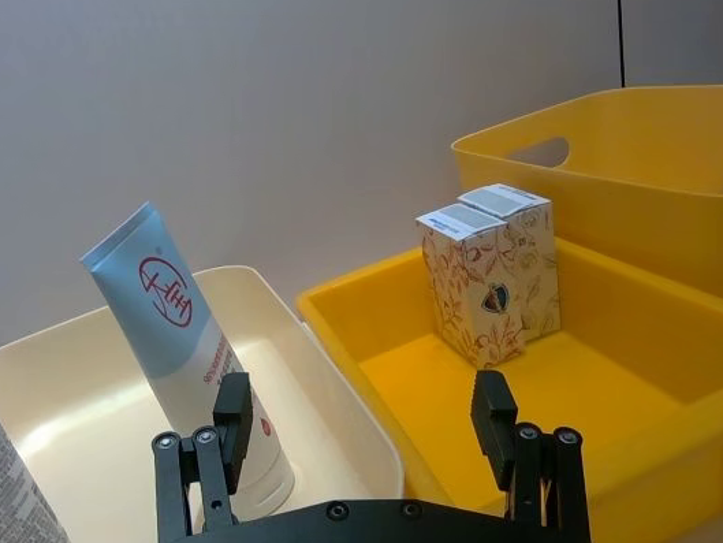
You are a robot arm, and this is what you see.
Tell me which of pixel (x=634, y=378) and pixel (x=421, y=193) sits nearer to the lens.

pixel (x=634, y=378)

Roughly how far is pixel (x=380, y=323) from pixel (x=533, y=52) in the actual scene, in centimetres? Just the number.

31.8

what is distance of pixel (x=211, y=497) to the camera
In centimetres, please. Just the number.

13.7

What is the depth value of pixel (x=555, y=22), in centimetres? Just the number.

52.9

Find the depth of pixel (x=533, y=52). In centimetres, please. Just the number.

53.0

which one closer to camera, pixel (x=533, y=115) or pixel (x=380, y=323)?

pixel (x=380, y=323)

